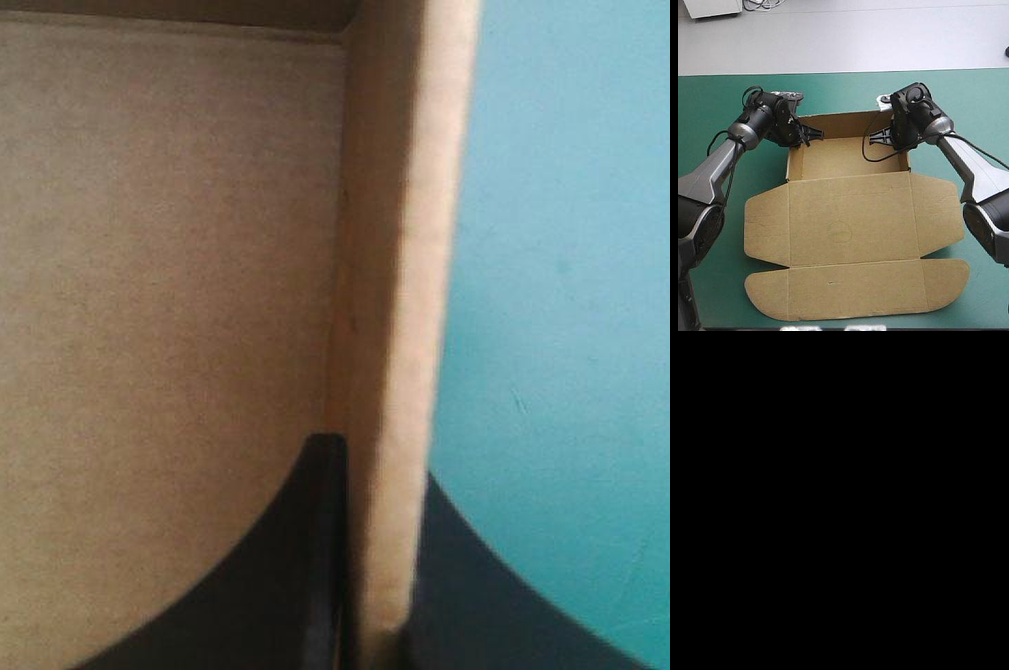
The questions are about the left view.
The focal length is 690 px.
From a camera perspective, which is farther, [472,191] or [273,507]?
[472,191]

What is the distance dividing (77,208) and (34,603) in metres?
0.102

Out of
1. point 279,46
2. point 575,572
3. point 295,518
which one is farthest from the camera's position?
point 575,572

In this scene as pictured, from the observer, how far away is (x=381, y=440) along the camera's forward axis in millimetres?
75

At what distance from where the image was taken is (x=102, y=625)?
0.184 metres

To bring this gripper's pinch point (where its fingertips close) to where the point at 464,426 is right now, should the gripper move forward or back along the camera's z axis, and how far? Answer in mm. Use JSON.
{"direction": "forward", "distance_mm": 57}

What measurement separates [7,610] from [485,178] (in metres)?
0.164

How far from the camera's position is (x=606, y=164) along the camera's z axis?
169 mm

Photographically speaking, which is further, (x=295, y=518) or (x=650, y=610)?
(x=650, y=610)

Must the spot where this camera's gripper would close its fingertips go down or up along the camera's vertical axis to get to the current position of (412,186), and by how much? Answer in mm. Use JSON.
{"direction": "up", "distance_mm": 41}

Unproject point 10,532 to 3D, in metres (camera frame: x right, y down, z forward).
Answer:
(-0.081, 0.049, 0.178)

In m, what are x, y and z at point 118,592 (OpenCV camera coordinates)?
(-0.055, 0.065, 0.182)

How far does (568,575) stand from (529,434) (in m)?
0.041

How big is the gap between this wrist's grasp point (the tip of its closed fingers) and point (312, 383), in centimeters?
4.8

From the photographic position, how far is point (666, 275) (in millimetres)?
175

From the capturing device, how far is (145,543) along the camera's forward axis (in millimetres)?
179

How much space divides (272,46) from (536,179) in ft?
0.234

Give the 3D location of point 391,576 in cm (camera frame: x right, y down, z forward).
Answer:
(0.6, 2.6, 7.5)

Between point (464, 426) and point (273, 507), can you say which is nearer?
point (273, 507)

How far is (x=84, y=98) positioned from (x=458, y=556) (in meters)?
0.127

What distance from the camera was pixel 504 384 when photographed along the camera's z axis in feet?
0.586

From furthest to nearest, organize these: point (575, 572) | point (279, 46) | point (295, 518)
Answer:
1. point (575, 572)
2. point (279, 46)
3. point (295, 518)

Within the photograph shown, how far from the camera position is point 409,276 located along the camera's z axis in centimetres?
6.9

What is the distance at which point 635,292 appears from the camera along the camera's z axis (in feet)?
0.575

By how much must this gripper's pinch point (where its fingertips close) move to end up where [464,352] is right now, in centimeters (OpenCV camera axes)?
(2.9, -2.2, 5.3)

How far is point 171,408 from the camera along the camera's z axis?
6.69 inches
